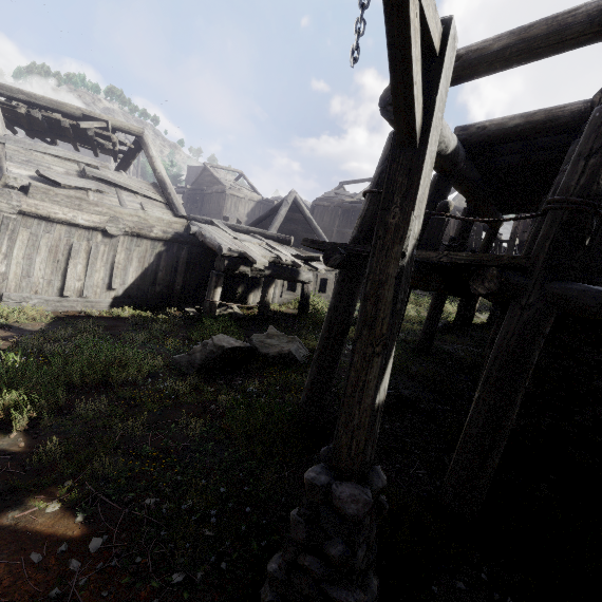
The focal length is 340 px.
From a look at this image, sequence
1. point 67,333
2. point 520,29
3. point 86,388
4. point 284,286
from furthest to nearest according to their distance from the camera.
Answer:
point 284,286 > point 67,333 > point 86,388 > point 520,29

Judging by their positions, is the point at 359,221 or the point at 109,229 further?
the point at 109,229

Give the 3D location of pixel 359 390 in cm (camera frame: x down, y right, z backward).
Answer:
(71, 47, -272)

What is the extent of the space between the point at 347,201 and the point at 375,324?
3004 centimetres

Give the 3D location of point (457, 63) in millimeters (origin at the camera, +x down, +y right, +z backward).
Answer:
(-3035, 2010, -4227)

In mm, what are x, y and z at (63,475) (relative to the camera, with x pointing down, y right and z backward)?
(1985, -2695, -3924)

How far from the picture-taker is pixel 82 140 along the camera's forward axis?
13185 millimetres

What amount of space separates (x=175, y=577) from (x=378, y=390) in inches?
96.5

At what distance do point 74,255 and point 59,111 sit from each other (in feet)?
20.7

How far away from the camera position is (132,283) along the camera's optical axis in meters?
11.0

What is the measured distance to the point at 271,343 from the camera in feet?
29.8

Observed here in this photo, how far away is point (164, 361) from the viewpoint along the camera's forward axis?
757 cm

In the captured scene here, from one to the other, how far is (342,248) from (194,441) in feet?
11.5

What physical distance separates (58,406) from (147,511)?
2.77 m

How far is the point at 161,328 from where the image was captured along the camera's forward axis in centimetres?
948

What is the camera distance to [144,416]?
5116 mm

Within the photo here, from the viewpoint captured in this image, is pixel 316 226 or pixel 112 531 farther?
pixel 316 226

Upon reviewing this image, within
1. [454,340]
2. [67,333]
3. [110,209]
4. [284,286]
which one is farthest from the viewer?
[284,286]

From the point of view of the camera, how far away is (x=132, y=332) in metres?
9.00

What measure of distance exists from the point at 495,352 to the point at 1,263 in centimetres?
1070

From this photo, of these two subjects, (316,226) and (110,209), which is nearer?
(110,209)

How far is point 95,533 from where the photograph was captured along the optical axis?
3331mm

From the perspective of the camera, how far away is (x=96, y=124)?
1192 cm
